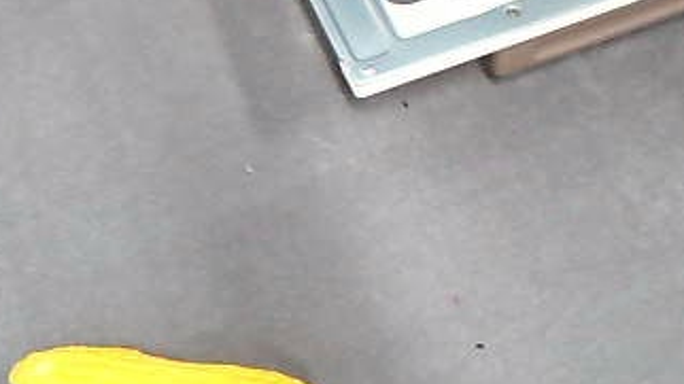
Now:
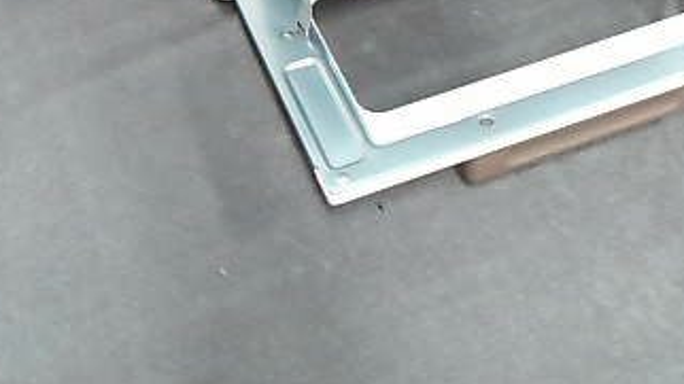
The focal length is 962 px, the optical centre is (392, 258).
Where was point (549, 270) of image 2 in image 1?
[576, 165]
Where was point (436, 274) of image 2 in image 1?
[463, 170]
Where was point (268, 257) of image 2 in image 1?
[294, 155]
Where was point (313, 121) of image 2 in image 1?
[337, 15]
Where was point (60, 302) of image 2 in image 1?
[89, 199]
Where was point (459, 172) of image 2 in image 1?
[485, 67]
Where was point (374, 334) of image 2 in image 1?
[401, 228]
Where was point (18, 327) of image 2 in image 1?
[48, 224]
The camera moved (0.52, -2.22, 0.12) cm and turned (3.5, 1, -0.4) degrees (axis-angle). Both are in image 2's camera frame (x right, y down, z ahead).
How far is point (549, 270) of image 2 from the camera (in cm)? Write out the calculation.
Match in image 1: (576, 165)
Lens distortion: small
Without the rotation = (576, 165) rotated by (-3.5, -1, 0.4) degrees = (558, 225)
Shift in y = 225 − 270 = -45 px
Pixels from centre = 225 − 258 = -33 px
Depth = (focal length × move down − pixels from centre × move ahead) ÷ shift = (962 × (-2.22) − (-33) × 0.12) ÷ (-45) = (-2135.64 − (-3.96)) ÷ (-45) = -2131.68 ÷ (-45) = 47.4 cm
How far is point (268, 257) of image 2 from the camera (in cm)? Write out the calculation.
Match in image 1: (294, 155)
Lens distortion: small
Without the rotation = (294, 155) rotated by (-3.5, -1, 0.4) degrees = (278, 213)
Shift in y = 213 − 257 = -44 px
Pixels from centre = 213 − 258 = -45 px
Depth = (focal length × move down − pixels from centre × move ahead) ÷ shift = (962 × (-2.22) − (-45) × 0.12) ÷ (-44) = (-2135.64 − (-5.4)) ÷ (-44) = -2130.24 ÷ (-44) = 48.4 cm
